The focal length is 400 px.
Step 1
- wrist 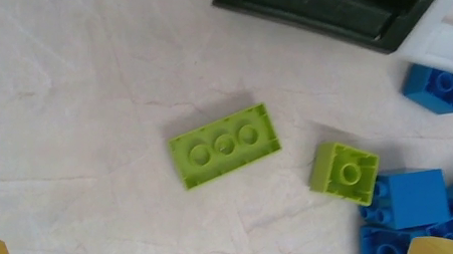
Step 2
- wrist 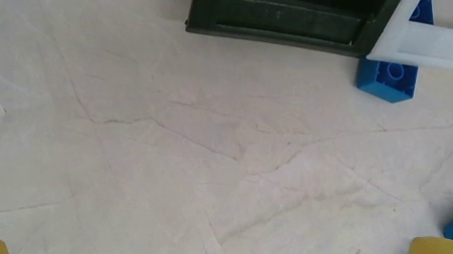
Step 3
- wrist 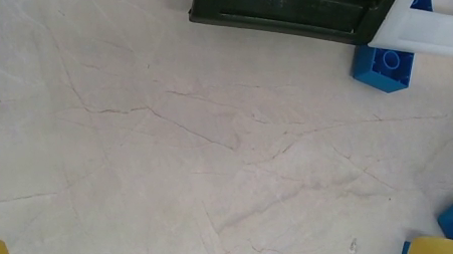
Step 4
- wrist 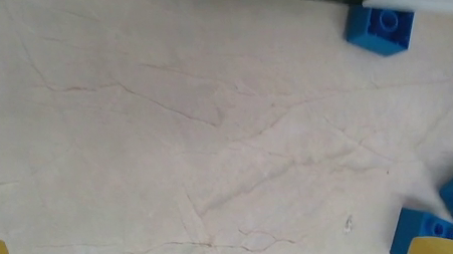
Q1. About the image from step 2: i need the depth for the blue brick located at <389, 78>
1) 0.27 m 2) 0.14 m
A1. 1

